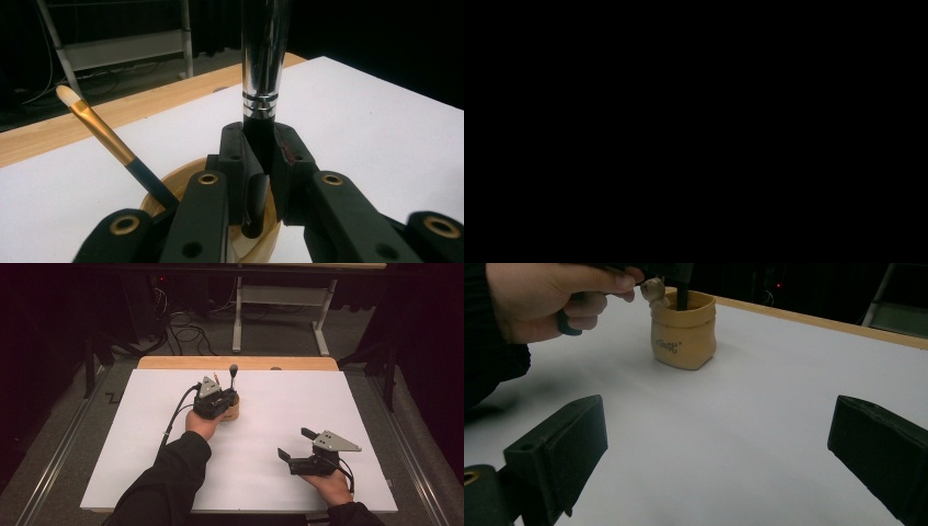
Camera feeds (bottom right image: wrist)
Input: How far is pixel (636,399) from where the picture was taken? Reply in plain English.
Output: Pixel (636,399) sits about 26.1 cm away.
Input: the depth at pixel (919,382)? Reply in plain English.
Output: Roughly 26.1 cm from the viewpoint.
Input: Estimate depth: the small tan pot located at (683,330). Reply in plain English.
Output: It's about 26.6 cm away.
Input: Could you estimate how far pixel (553,331) is from the camera? Reply in plain English.
Output: I'd say 24.5 cm.
Input: For pixel (554,305) and pixel (642,385), whose distance to the camera is larger? Reply in plain English.
Output: Pixel (642,385) is farther.
Input: Please determine how far apart pixel (919,382) and pixel (566,342) are. Reply in plain English.
Output: Around 47.5 cm.
Input: camera to pixel (566,342) distance pls
Reply in plain English.
Output: It's about 38.0 cm away.
